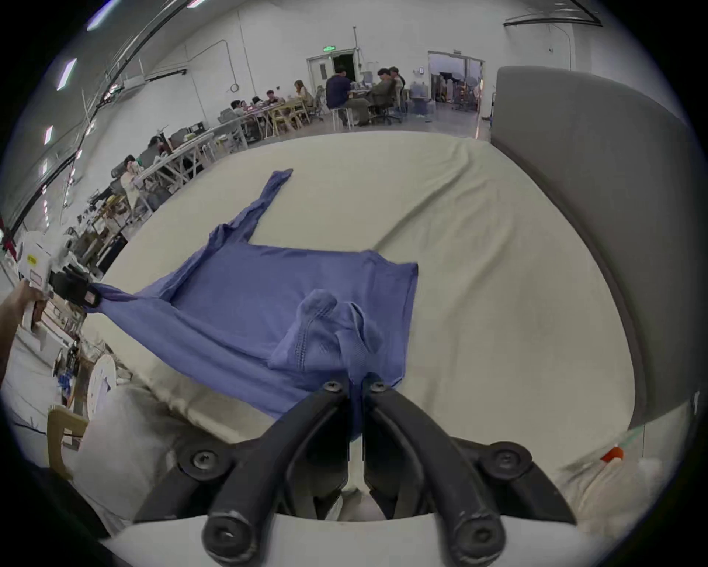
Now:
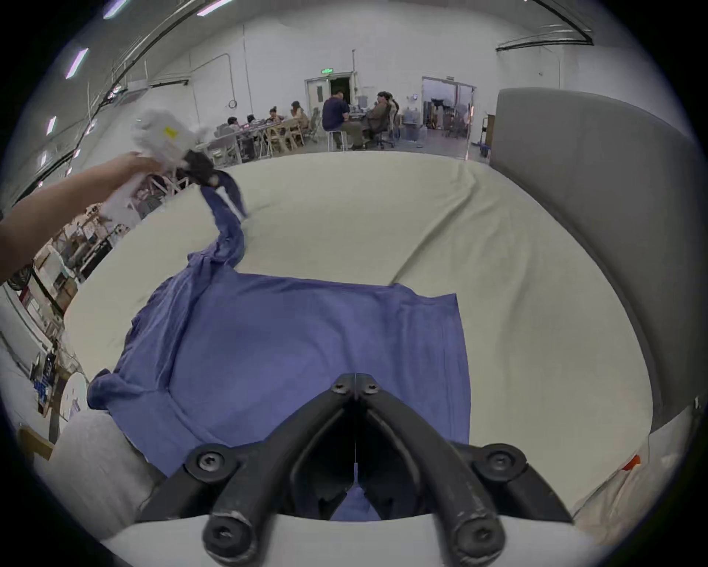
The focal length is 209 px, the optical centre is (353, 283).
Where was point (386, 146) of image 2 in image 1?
[393, 122]
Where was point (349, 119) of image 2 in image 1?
[353, 96]
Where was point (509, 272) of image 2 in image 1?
[482, 248]
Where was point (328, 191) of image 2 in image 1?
[325, 175]
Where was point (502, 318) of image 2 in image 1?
[465, 289]
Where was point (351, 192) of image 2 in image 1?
[345, 176]
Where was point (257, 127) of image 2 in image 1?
[261, 108]
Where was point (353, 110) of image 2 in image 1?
[357, 87]
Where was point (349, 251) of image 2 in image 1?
[336, 231]
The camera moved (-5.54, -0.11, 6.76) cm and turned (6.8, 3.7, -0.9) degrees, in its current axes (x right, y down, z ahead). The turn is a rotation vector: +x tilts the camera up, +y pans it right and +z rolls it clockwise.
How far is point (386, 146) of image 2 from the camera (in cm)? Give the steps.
Same point in image 1: (393, 122)
Lens distortion: too large to triangulate
Depth by eye ≈ 372.0 cm
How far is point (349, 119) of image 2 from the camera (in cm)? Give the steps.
Same point in image 1: (353, 96)
Lens distortion: too large to triangulate
Depth by eye ≈ 299.4 cm
